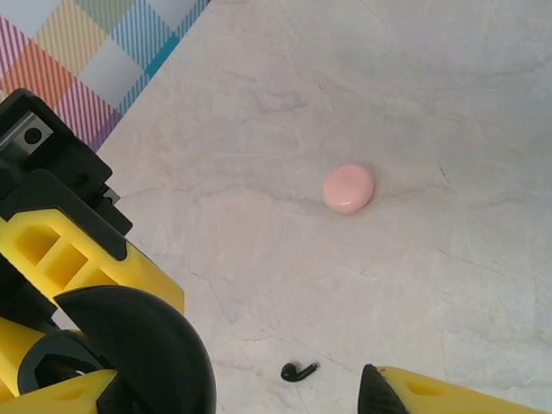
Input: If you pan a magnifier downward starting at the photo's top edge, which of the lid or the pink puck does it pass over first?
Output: the pink puck
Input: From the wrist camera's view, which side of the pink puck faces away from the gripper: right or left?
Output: right
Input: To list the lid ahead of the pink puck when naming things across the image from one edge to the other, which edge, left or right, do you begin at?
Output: left
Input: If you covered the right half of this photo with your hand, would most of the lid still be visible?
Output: yes
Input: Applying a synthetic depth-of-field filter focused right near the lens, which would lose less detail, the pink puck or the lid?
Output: the lid
